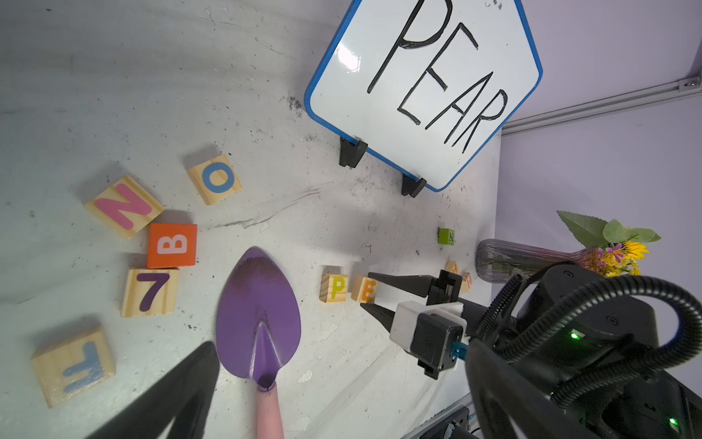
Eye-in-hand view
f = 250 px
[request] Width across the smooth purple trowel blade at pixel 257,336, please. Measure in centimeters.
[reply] 7.7 cm
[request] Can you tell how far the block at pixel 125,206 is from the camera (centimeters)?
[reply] 16.2 cm
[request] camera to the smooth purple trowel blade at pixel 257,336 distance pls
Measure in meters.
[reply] 0.210 m
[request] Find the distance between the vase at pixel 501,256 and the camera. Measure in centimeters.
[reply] 59.3 cm
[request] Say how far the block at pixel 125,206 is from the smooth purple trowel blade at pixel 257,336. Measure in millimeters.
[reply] 132 mm
